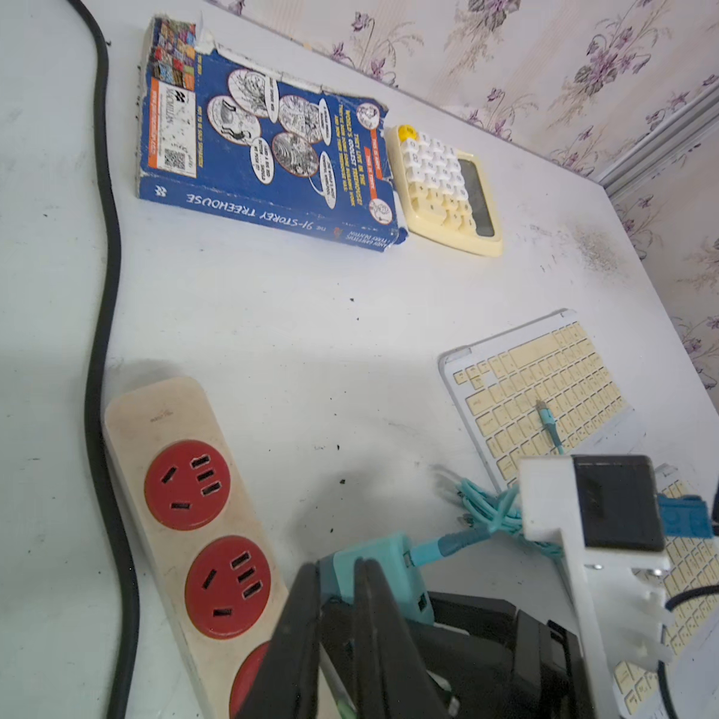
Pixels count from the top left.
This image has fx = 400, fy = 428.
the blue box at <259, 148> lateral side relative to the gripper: left
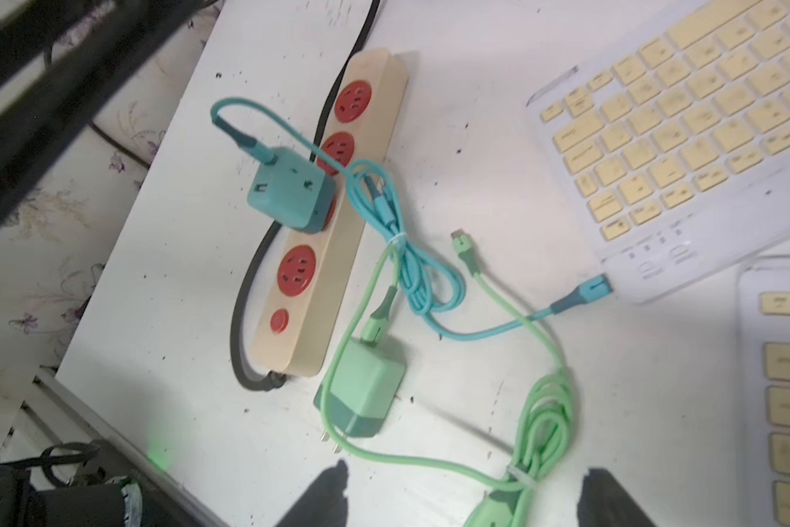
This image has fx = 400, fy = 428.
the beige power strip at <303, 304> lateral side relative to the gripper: left
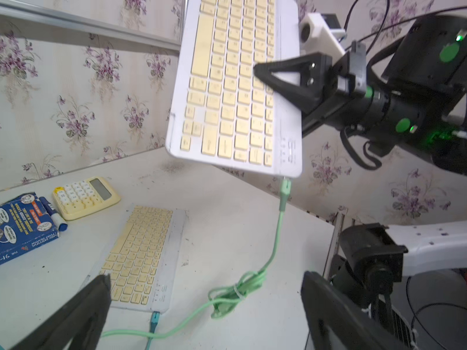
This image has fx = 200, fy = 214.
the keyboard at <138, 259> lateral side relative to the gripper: left
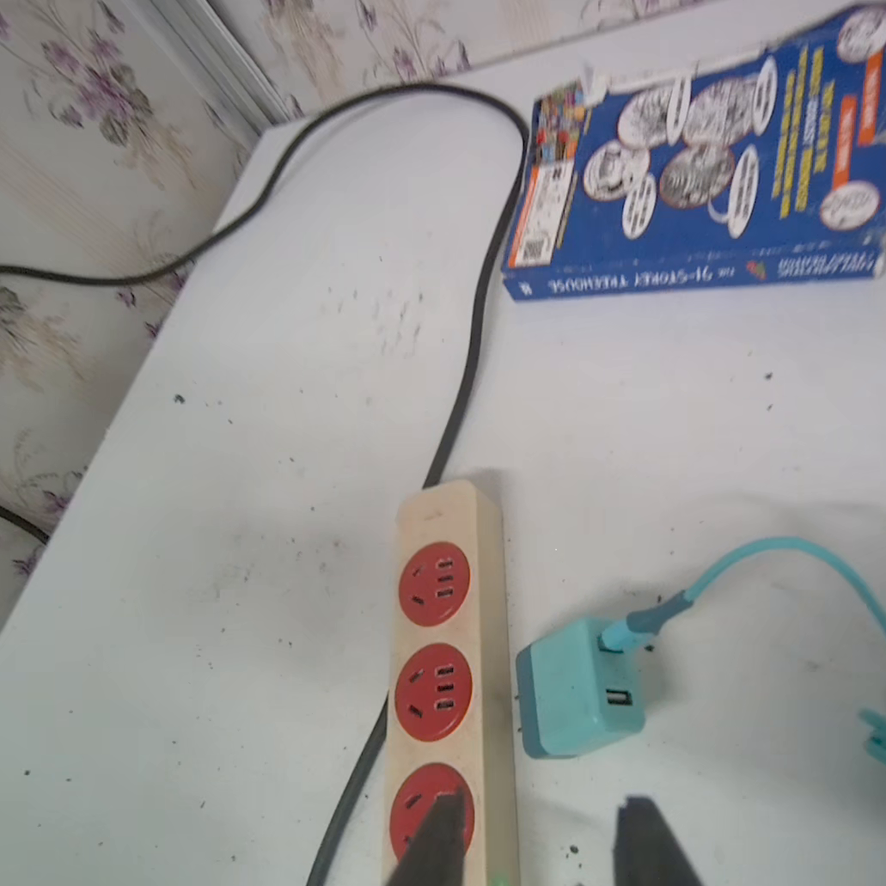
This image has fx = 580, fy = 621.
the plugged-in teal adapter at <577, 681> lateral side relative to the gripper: right
